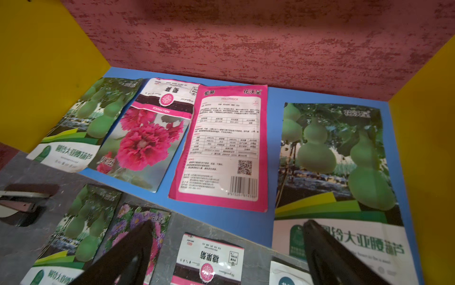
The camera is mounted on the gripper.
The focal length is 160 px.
tool tip to the pink bag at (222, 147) - 12 cm.
